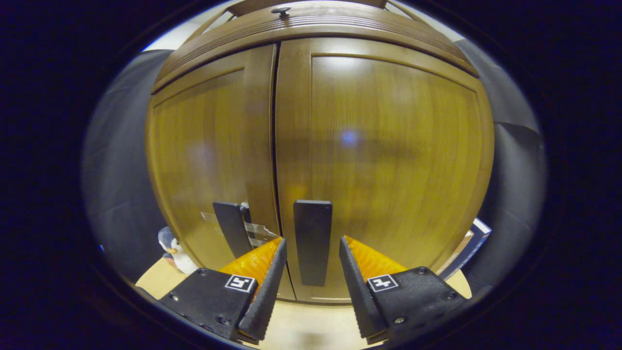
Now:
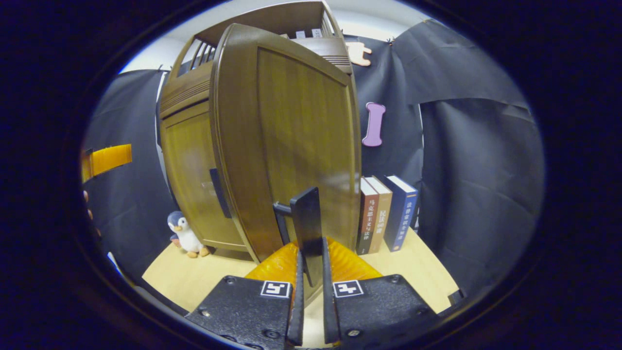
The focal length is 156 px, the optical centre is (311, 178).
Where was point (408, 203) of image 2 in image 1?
[479, 243]
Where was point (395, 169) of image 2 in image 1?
hidden
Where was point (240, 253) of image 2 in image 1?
hidden
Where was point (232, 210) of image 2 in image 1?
moved
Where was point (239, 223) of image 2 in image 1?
moved
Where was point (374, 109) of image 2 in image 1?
hidden
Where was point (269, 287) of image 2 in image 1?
on the gripper
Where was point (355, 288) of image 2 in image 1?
on the gripper
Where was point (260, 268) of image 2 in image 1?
on the gripper
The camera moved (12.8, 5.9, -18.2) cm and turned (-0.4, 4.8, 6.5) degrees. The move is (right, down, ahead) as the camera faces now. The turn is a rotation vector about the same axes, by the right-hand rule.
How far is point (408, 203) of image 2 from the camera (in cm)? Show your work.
Same point in image 1: (479, 243)
Lens distortion: too large to triangulate
Depth by eye ~ 40.0 cm
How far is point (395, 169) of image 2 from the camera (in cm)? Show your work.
Same point in image 1: hidden, so can't triangulate
Depth by eye ~ 98.5 cm
